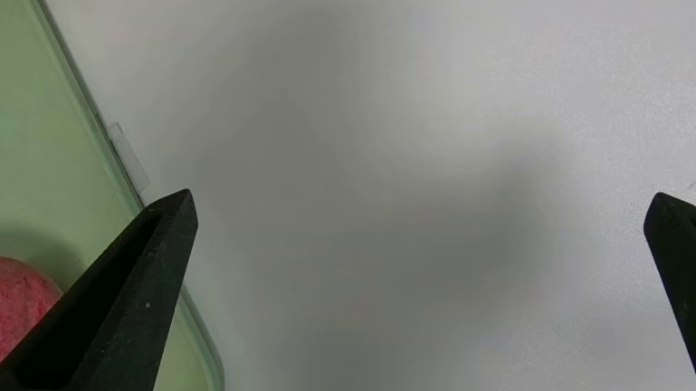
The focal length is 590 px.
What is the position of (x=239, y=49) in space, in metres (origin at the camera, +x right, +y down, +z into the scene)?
(-0.042, -0.057, 0.236)

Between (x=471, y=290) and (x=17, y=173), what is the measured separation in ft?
0.677

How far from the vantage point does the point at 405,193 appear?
219mm

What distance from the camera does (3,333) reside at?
0.685 feet

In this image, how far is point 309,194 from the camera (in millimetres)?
230

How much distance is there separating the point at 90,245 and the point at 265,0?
130 mm

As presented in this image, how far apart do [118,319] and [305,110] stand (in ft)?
0.507

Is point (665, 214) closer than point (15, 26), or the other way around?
point (665, 214)

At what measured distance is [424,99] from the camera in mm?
215

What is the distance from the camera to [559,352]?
0.670 feet

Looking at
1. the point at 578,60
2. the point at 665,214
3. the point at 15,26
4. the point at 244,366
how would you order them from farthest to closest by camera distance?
the point at 15,26 → the point at 244,366 → the point at 578,60 → the point at 665,214

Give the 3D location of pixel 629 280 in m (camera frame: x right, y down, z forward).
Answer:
(0.097, 0.029, 0.196)

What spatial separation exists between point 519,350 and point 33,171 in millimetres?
221

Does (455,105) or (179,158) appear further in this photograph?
(179,158)

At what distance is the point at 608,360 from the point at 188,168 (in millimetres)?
177

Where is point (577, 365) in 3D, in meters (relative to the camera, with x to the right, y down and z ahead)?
(0.082, 0.060, 0.202)

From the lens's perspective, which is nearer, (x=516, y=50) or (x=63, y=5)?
(x=516, y=50)

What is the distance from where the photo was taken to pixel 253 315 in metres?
0.240

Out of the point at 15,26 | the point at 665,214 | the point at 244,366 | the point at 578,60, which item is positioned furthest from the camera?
the point at 15,26

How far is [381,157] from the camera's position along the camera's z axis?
0.724 ft

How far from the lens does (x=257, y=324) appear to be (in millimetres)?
240

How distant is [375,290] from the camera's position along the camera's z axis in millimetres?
224

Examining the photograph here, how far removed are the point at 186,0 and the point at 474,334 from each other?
0.565 feet
